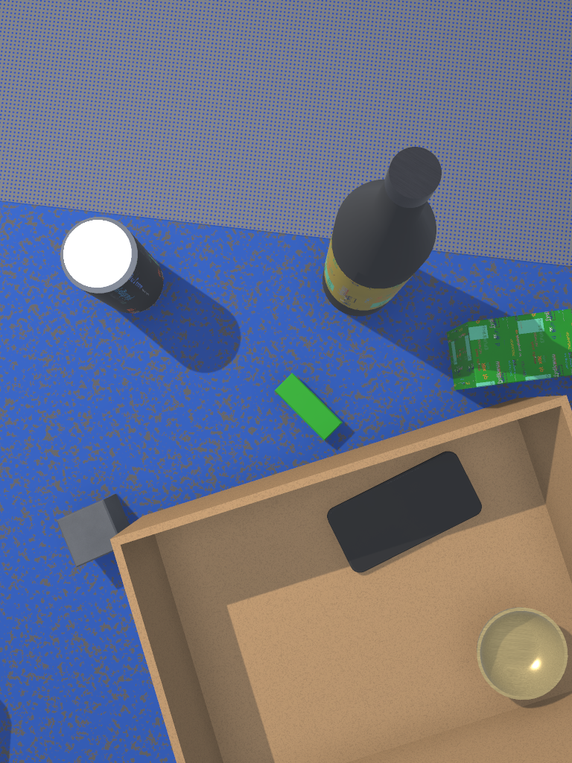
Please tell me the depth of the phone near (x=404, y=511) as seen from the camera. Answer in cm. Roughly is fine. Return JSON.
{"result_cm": 65}
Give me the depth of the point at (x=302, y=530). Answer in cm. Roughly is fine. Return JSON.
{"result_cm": 65}
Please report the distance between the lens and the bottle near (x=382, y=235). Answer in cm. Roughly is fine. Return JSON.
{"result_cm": 44}
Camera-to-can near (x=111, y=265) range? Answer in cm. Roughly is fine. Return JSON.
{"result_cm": 55}
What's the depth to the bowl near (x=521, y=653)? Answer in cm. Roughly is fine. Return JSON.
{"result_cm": 64}
